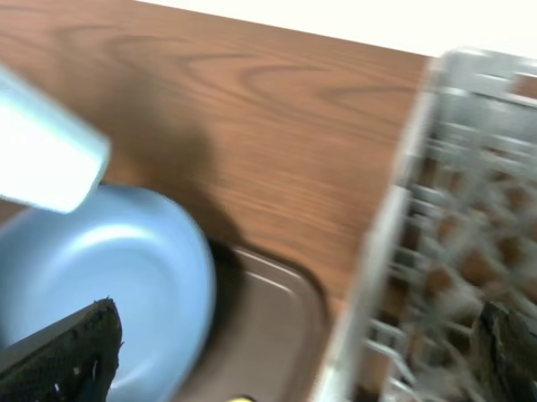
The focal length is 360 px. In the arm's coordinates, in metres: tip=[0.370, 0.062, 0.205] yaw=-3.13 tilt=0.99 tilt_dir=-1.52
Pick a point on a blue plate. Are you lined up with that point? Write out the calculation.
Blue plate: pixel (121, 250)
Going straight down, the gripper lands at: (308, 391)
Error right in the image: about -0.169 m
Error up in the image: about 0.113 m
Image right, in the arm's axes = (cos(yaw), sin(yaw)) = (cos(-3.13), sin(-3.13)) = (-1.000, -0.012)
Image up, in the arm's axes = (-sin(yaw), cos(yaw)) = (0.012, -1.000)
Move = error right * image right + error up * image up = -0.169 * (-1.000, -0.012) + 0.113 * (0.012, -1.000) = (0.170, -0.111) m
New position = tip + move = (0.370, 0.062) + (0.170, -0.111) = (0.540, -0.049) m
Length of the move = sqrt(0.170^2 + (-0.111)^2) = 0.203 m
Lined up (within 0.02 m)? 0.203 >= 0.02, so no
